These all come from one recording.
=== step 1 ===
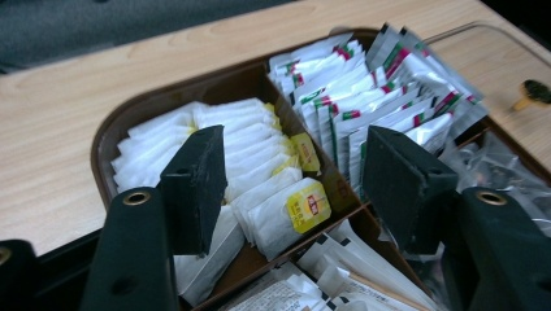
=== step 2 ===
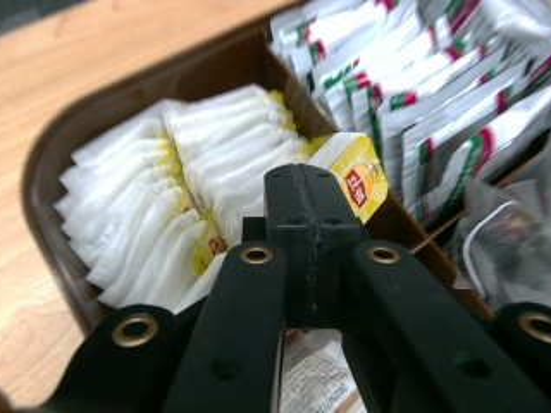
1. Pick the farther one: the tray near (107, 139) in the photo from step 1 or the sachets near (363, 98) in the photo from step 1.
The sachets, by depth.
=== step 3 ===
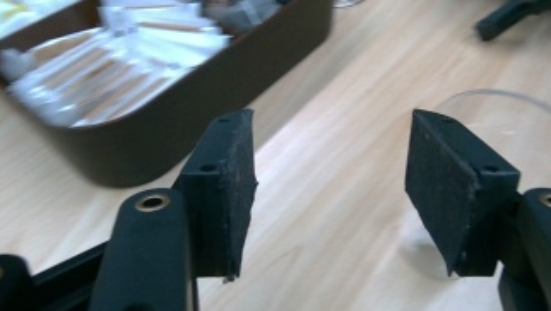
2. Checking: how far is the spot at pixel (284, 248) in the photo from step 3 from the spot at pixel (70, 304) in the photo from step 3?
About 0.159 metres, straight-line.
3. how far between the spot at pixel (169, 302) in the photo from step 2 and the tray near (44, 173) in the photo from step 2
I get 0.072 metres.
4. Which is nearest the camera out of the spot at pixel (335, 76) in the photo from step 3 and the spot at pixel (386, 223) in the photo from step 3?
The spot at pixel (386, 223) in the photo from step 3 is closest.
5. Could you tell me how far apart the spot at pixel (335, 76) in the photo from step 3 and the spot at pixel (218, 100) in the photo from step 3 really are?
Just about 0.104 metres.
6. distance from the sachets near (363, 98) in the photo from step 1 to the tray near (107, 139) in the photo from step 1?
I get 0.170 metres.
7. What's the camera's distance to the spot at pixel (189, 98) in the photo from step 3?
I'd estimate 0.224 metres.
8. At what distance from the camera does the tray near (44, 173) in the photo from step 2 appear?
Its depth is about 0.147 metres.
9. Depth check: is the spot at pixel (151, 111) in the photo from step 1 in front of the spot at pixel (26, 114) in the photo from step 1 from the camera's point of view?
yes
